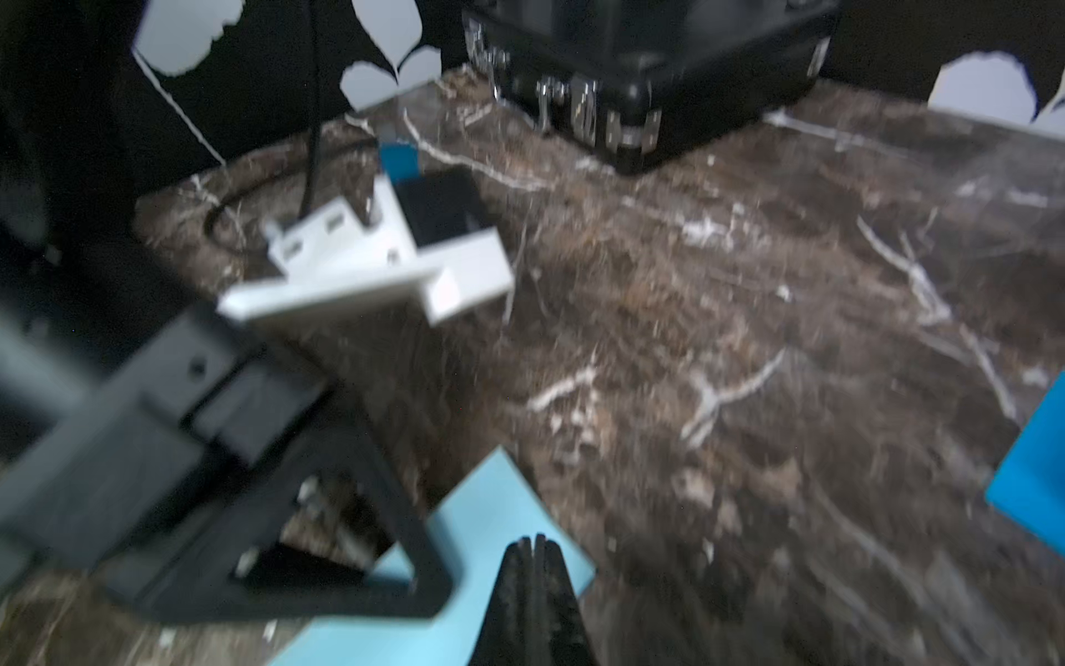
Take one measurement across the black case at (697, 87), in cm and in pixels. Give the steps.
Real size ≈ 28.6 cm
Opposite edges: (492, 87), (811, 87)
Size in the image = 811 − 492 = 319 px
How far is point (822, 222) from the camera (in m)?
0.237
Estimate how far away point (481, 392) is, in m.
0.192
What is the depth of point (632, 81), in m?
0.245
